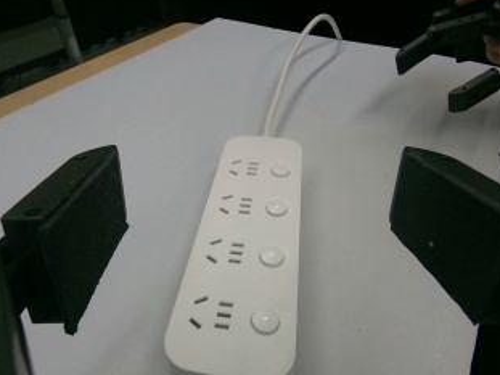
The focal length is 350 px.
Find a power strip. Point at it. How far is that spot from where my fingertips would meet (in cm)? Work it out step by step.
Where the fingertips would meet: at (248, 166), depth: about 10.8 cm
Power strip: at (232, 330), depth: about 18.1 cm
Forward = object depth - fingertip depth = 18.1 - 10.8 = 7.3 cm
Right of the fingertips: about -0.5 cm
Down from the fingertips: about 8.2 cm
Total distance = sqrt(forward^2 + right^2 + down^2) = sqrt(7.3^2 + (-0.5)^2 + 8.2^2) = 11.0 cm
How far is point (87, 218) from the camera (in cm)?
8.2
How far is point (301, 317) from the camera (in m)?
0.218
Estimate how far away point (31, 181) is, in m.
0.331
